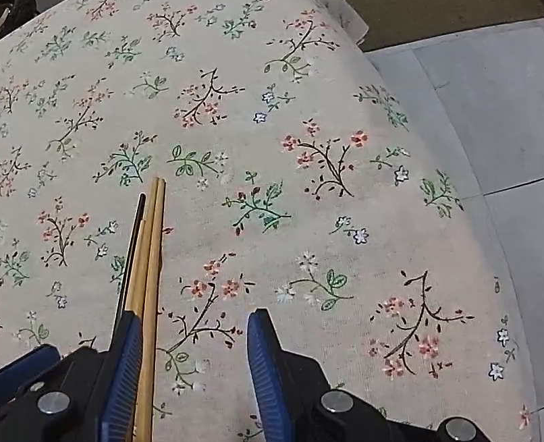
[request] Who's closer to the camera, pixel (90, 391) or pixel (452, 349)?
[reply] pixel (90, 391)
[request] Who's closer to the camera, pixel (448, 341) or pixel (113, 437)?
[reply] pixel (113, 437)
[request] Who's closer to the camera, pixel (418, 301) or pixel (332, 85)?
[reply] pixel (418, 301)
